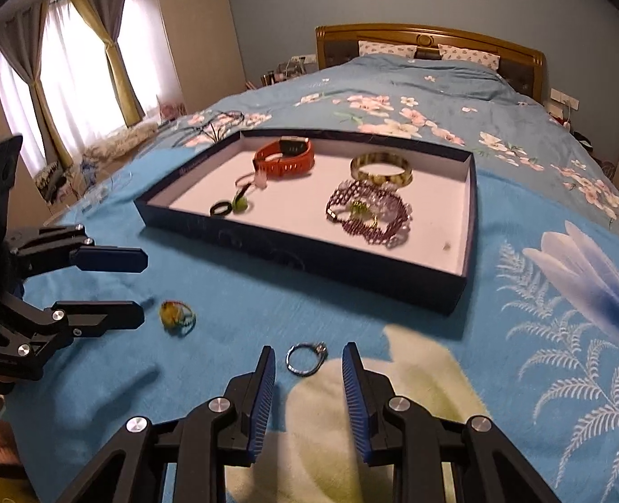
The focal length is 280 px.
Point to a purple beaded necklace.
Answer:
[371,215]

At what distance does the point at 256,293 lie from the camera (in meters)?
0.17

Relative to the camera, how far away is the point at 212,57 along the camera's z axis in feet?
6.80

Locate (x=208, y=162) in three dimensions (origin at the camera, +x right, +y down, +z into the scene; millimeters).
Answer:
(-126, -116, 323)

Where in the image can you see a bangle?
(380,169)

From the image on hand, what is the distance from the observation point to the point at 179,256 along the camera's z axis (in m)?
0.21

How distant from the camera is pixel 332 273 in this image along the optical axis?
166 mm

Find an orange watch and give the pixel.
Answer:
[286,157]

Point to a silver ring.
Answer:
(306, 357)

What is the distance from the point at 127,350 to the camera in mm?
147

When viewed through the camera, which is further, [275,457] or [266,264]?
[266,264]

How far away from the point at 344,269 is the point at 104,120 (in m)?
2.72

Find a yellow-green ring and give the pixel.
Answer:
[177,316]

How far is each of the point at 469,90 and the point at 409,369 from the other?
161.7 cm

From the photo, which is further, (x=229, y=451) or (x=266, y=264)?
(x=266, y=264)

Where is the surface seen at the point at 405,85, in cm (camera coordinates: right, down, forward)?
(41.3, -74.5, 100.8)

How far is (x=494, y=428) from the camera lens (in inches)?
2.12

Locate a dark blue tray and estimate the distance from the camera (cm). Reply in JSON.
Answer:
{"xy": [306, 262], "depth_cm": 17.1}

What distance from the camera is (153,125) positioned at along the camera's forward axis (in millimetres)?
1946

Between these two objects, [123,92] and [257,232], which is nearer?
[257,232]

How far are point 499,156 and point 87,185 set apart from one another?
7.587 ft

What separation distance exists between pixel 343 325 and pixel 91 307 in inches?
5.44

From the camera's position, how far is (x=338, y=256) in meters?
0.15
